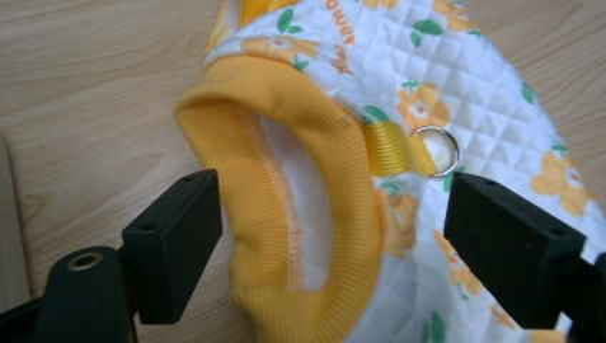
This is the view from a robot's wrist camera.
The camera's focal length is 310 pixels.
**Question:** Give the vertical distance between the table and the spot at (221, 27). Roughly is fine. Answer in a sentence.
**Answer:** It's 0 centimeters up.

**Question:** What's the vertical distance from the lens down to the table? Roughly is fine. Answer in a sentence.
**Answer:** It's 14 centimeters up.

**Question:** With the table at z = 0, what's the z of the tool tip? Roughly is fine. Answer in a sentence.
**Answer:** The tips are 3 centimeters up.

